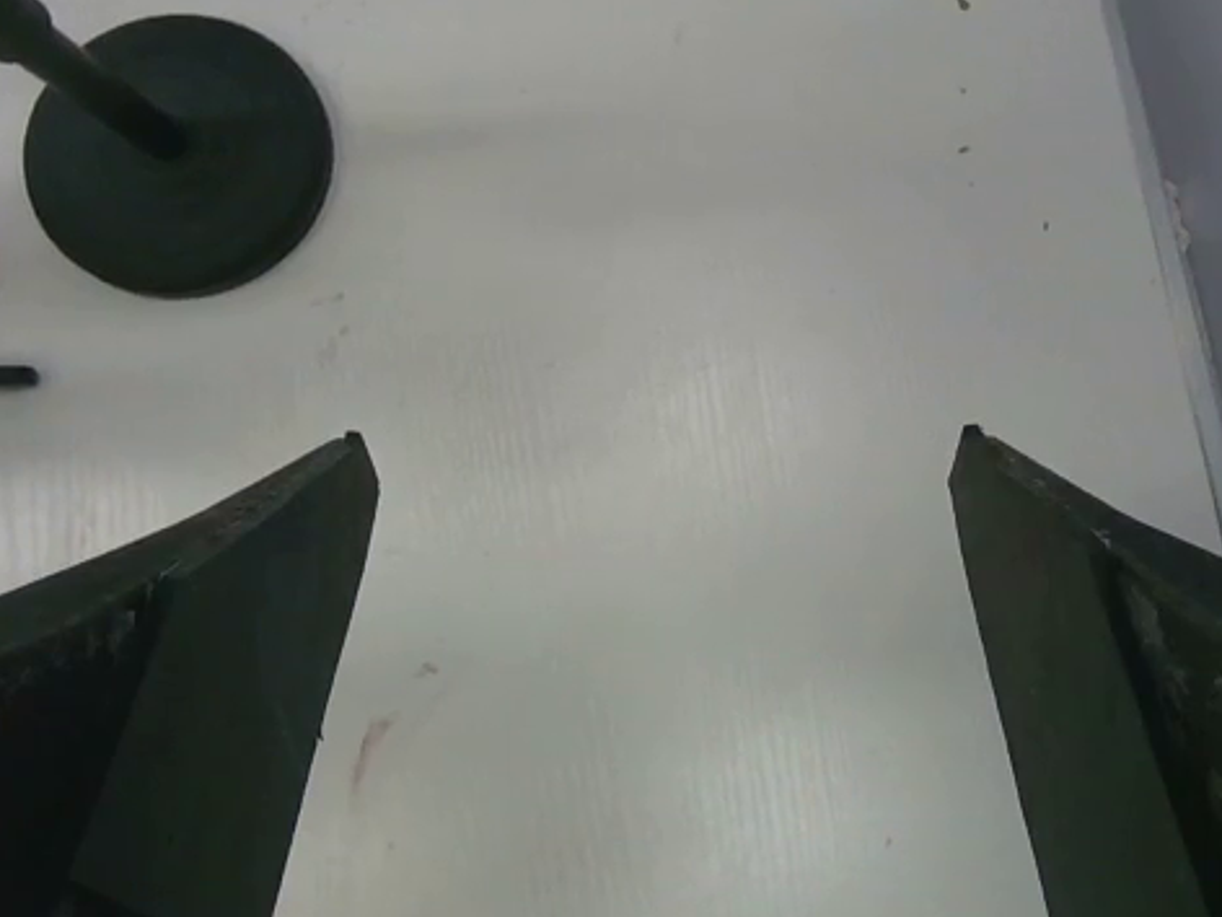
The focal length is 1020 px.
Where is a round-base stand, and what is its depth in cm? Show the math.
Position in the image: (182, 229)
Edges: (76, 261), (284, 52)
Span in the image = sqrt((284 - 76)^2 + (261 - 52)^2) = 295 px
True span: about 11.3 cm
Depth = focal length * true span / span in the image = 1020 * 11.3 / 295 = 39.1 cm
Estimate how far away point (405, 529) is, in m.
0.388
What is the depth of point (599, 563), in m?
0.393
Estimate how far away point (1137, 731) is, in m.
0.087
